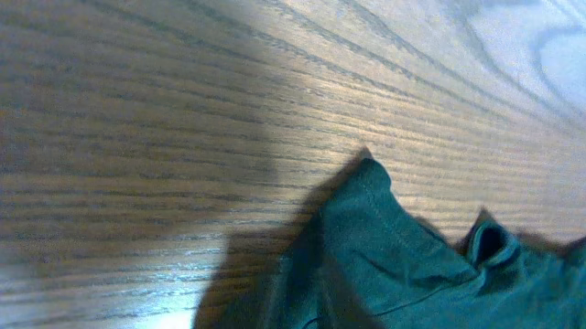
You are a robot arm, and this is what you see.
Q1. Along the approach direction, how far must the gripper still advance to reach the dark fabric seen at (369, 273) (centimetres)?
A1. 3.5

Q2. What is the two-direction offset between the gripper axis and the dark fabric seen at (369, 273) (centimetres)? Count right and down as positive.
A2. (3.6, 3.8)

